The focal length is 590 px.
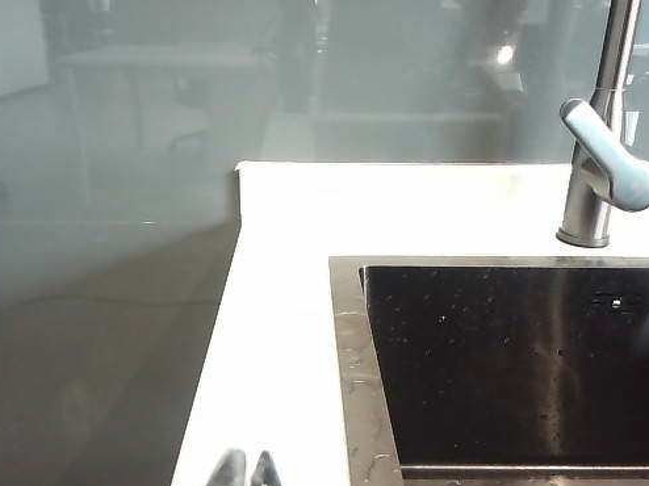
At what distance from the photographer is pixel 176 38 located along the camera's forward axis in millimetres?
574

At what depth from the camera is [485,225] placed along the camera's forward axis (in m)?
0.61

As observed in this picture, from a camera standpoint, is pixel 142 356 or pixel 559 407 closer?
pixel 559 407

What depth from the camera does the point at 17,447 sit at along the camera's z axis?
29.49 inches

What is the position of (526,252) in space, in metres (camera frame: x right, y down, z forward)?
(0.182, 0.009, 0.545)

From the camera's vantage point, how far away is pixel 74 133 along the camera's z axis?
0.60 metres

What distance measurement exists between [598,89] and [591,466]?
1.125ft

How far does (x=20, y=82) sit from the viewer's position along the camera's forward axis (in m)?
0.58

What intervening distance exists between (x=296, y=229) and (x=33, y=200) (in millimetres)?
283

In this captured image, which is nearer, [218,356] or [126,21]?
[218,356]

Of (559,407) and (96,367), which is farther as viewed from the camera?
(96,367)

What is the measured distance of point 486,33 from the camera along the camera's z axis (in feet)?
1.93

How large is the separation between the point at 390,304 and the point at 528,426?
0.580 ft

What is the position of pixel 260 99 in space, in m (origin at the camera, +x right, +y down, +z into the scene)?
(-0.065, -0.146, 0.601)

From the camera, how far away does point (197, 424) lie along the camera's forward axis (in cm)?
32.5

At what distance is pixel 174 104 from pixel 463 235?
0.32 meters

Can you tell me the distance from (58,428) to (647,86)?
30.49 inches

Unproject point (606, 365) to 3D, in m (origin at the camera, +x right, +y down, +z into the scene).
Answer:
(0.244, 0.107, 0.530)

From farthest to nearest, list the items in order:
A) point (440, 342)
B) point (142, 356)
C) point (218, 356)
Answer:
point (142, 356), point (440, 342), point (218, 356)

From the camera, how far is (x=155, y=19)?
22.28 inches

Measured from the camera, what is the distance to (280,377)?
36.4 centimetres

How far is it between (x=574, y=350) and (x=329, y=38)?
36.5cm

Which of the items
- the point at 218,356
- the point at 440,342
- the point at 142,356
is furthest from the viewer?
the point at 142,356
